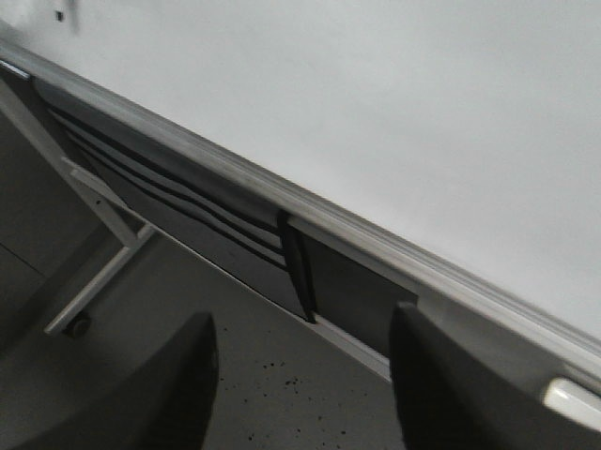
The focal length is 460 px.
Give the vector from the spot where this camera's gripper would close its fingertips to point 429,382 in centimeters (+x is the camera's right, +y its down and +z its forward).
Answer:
(2.3, 0.0, -3.0)

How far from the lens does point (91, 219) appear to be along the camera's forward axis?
115.2cm

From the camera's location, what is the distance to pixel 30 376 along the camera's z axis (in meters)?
1.126

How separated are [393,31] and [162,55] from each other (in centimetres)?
17.2

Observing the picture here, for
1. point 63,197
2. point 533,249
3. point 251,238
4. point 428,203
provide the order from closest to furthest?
point 533,249, point 428,203, point 251,238, point 63,197

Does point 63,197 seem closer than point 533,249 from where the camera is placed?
No

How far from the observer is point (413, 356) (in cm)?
9.5

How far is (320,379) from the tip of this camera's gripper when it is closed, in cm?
98.8

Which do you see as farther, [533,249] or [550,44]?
[533,249]

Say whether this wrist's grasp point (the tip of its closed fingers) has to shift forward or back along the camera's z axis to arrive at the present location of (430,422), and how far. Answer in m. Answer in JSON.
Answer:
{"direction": "back", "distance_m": 0.030}

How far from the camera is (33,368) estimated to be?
1136 mm

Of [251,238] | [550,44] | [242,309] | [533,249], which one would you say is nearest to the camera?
[550,44]

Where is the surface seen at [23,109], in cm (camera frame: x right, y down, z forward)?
(-43.6, -16.4, 71.8)

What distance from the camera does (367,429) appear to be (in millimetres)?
975

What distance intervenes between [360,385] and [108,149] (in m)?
0.743

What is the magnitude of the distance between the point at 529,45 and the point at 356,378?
0.941 meters

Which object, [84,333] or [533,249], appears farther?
[84,333]

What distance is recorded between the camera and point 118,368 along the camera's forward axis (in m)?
1.114

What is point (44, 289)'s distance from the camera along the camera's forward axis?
1.157 meters

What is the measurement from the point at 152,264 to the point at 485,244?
1134 millimetres

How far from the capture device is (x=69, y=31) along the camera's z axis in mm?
368

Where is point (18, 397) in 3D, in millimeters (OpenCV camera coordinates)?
(-680, 435, 1100)

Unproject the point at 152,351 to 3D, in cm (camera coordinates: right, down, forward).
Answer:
(-37.1, 33.3, 113.0)

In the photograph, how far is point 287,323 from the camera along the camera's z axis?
1123 millimetres

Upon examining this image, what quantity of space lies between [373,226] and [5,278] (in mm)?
1062

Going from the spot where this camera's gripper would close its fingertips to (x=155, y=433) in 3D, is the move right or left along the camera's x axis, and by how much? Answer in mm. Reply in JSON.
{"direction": "left", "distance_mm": 23}

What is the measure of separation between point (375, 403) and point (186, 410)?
39.48 inches
